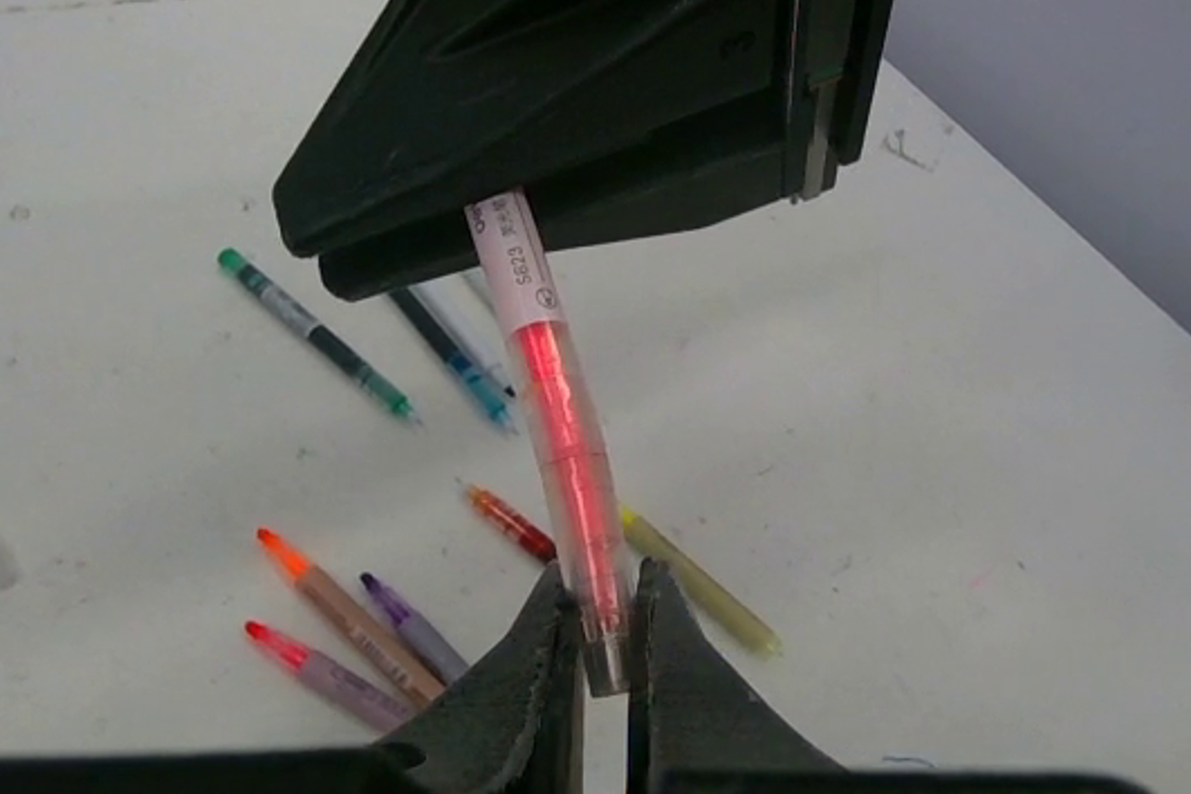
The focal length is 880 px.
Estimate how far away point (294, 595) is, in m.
0.316
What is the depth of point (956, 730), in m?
0.373
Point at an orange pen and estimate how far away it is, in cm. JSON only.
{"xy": [308, 577], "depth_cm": 31.3}
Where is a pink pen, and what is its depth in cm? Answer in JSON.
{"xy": [566, 438], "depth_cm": 12.2}
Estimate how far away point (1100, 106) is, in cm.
67.0
